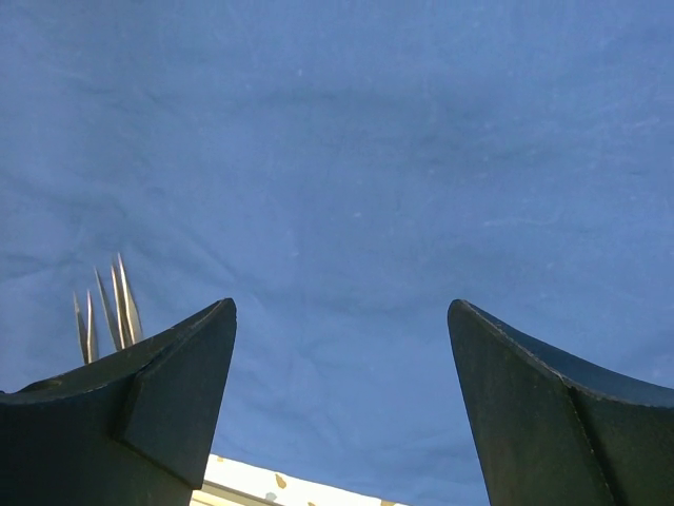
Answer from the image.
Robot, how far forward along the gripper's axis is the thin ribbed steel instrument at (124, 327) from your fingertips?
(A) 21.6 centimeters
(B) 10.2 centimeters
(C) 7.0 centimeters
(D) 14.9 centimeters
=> (B)
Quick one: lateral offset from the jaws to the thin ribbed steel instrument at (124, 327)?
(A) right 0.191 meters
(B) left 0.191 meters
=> (B)
